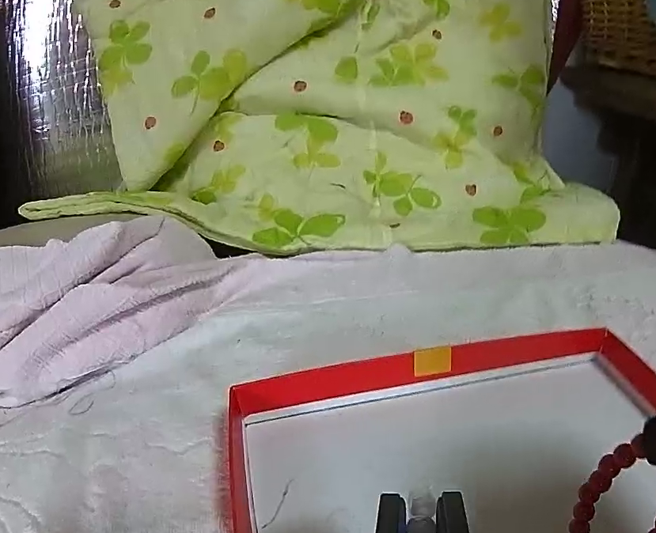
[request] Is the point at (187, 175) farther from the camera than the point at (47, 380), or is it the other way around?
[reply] the point at (187, 175)
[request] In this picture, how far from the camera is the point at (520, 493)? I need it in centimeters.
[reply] 21.7 cm
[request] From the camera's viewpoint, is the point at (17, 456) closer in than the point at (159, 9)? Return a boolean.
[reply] true
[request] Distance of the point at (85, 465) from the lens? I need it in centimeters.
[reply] 26.6 cm
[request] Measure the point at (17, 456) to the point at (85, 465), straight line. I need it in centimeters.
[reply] 7.0 cm
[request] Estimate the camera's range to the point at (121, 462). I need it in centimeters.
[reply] 26.7 cm
